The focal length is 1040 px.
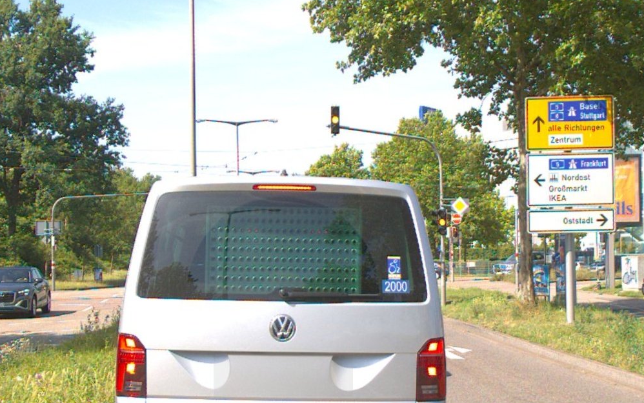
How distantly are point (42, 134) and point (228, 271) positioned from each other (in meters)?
73.1

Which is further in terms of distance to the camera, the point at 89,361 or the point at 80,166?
the point at 80,166

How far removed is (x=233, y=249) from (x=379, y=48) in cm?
1974

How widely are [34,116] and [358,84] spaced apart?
5418cm

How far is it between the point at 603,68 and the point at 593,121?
246 cm

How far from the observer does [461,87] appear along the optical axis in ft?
92.5

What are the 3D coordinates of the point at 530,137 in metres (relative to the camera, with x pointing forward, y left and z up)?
(23.68, -4.69, 1.38)

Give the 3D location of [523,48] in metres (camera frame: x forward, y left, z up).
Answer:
(28.38, -5.43, 3.91)

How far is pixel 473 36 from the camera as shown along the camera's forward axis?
81.6 ft

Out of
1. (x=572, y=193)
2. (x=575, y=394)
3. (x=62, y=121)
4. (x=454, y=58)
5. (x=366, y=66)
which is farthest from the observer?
(x=62, y=121)

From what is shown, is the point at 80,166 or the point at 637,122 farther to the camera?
the point at 80,166

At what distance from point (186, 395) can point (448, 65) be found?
2627cm

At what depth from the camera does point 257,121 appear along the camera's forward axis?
68.0 meters

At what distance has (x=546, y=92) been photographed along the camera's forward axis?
26682 millimetres

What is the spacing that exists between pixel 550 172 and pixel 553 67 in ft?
12.7

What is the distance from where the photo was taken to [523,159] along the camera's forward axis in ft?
89.0

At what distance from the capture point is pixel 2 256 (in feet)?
219

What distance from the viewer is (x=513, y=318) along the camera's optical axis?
82.3ft

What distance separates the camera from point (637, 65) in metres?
22.6

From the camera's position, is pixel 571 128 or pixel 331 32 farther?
pixel 331 32

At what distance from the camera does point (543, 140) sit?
77.7 feet

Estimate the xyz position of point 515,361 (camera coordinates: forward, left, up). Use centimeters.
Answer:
(1682, -314, -246)

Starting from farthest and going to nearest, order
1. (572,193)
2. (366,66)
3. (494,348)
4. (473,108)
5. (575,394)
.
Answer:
(473,108) → (366,66) → (572,193) → (494,348) → (575,394)
